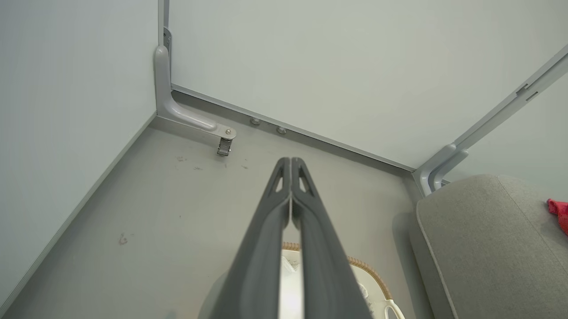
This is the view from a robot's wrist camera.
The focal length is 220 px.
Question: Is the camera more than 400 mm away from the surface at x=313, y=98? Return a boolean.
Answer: True

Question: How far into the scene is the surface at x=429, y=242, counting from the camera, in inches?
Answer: That's 21.4 in.

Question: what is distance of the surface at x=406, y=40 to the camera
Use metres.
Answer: Somewhere near 0.517 m.

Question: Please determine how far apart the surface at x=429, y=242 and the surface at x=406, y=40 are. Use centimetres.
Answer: I'd say 51.3 cm.

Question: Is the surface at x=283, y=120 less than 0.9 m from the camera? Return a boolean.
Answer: True

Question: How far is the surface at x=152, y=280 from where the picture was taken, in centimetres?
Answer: 39.1 cm or so.

